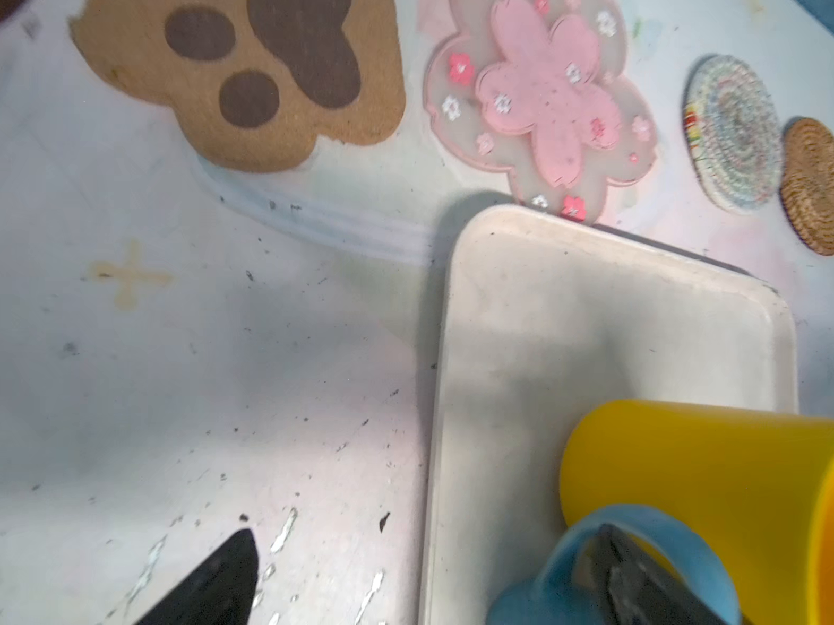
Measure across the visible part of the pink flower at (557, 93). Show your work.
Physical size ≈ 9.6 cm
Edges: (491, 27), (611, 147)
Apparent size = √((611 - 491)² + (147 - 27)²) = 170 px
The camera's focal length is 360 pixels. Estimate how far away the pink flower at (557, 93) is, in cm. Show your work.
Distance = focal length × physical size / apparent size = 360 × 9.6 / 170 = 20.3 cm
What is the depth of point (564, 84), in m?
0.210
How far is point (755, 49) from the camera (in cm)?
29.1
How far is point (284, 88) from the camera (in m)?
0.149
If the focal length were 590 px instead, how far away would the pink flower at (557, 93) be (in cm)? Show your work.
Distance = focal length × physical size / apparent size = 590 × 9.6 / 170 = 33.3 cm
